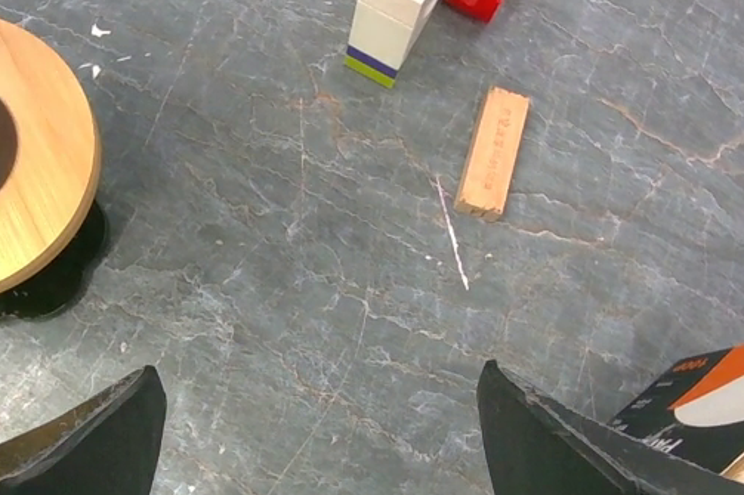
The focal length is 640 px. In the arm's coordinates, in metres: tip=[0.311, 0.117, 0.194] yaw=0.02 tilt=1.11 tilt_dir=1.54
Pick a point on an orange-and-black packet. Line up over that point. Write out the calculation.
Orange-and-black packet: pixel (738, 389)
Going straight down, the gripper lands at: (284, 421)
Gap right in the image ≈ 0.189 m
Gap up in the image ≈ 0.010 m
Image right, in the arm's axes = (cos(yaw), sin(yaw)) = (cos(0.02), sin(0.02)) = (1.000, 0.020)
Image up, in the arm's axes = (-sin(yaw), cos(yaw)) = (-0.020, 1.000)
Move = gap right × image right + gap up × image up = 0.189 × (1.000, 0.020) + 0.010 × (-0.020, 1.000) = (0.189, 0.014) m
Target = tip + move = (0.311, 0.117) + (0.189, 0.014) = (0.500, 0.131) m
Length of the move = √(0.189² + 0.014²) = 0.190 m
Lined up before the move (within 0.02 m)? 0.190 ≥ 0.02, so no
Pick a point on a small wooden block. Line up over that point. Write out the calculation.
Small wooden block: pixel (491, 152)
Going straight down, the gripper lands at: (284, 421)
Gap right in the image ≈ 0.112 m
Gap up in the image ≈ 0.148 m
Image right, in the arm's axes = (cos(yaw), sin(yaw)) = (cos(0.02), sin(0.02)) = (1.000, 0.020)
Image up, in the arm's axes = (-sin(yaw), cos(yaw)) = (-0.020, 1.000)
Move = gap right × image right + gap up × image up = 0.112 × (1.000, 0.020) + 0.148 × (-0.020, 1.000) = (0.109, 0.150) m
Target = tip + move = (0.311, 0.117) + (0.109, 0.150) = (0.420, 0.267) m
Length of the move = √(0.109² + 0.150²) = 0.185 m
Lined up before the move (within 0.02 m)? 0.185 ≥ 0.02, so no
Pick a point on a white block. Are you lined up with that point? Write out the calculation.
White block: pixel (398, 5)
Going straight down, the gripper lands at: (284, 421)
Gap right in the image ≈ 0.048 m
Gap up in the image ≈ 0.194 m
Image right, in the arm's axes = (cos(yaw), sin(yaw)) = (cos(0.02), sin(0.02)) = (1.000, 0.020)
Image up, in the arm's axes = (-sin(yaw), cos(yaw)) = (-0.020, 1.000)
Move = gap right × image right + gap up × image up = 0.048 × (1.000, 0.020) + 0.194 × (-0.020, 1.000) = (0.044, 0.195) m
Target = tip + move = (0.311, 0.117) + (0.044, 0.195) = (0.355, 0.312) m
Length of the move = √(0.044² + 0.195²) = 0.200 m
Lined up (within 0.02 m)? 0.200 ≥ 0.02, so no
